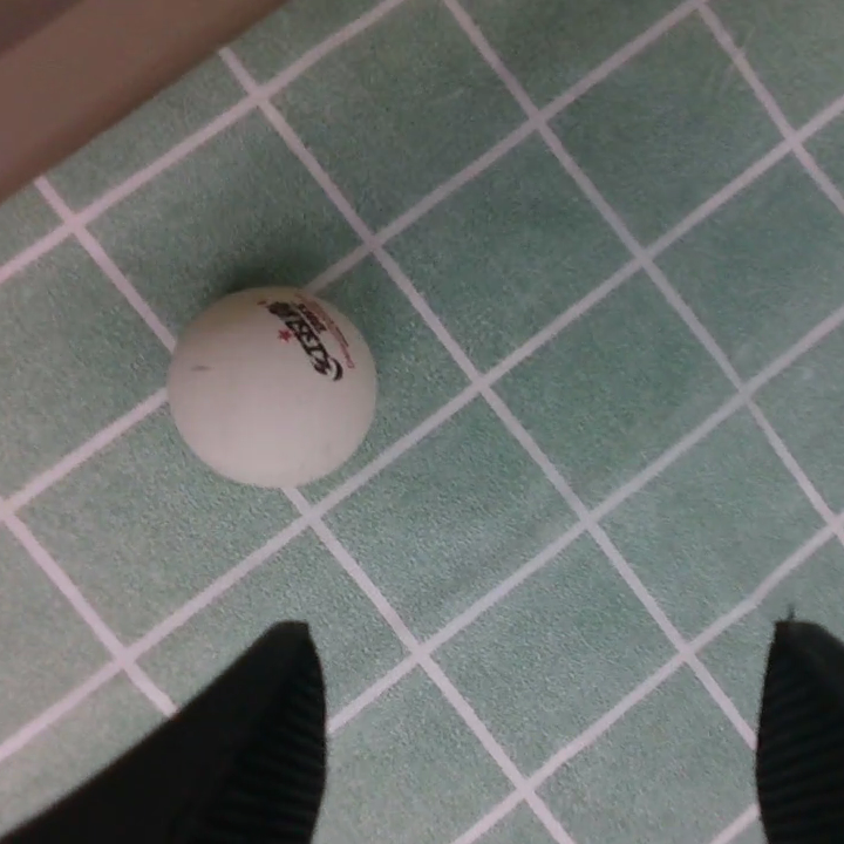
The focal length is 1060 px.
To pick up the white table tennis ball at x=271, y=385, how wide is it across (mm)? 39
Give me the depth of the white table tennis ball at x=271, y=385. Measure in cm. 19.2
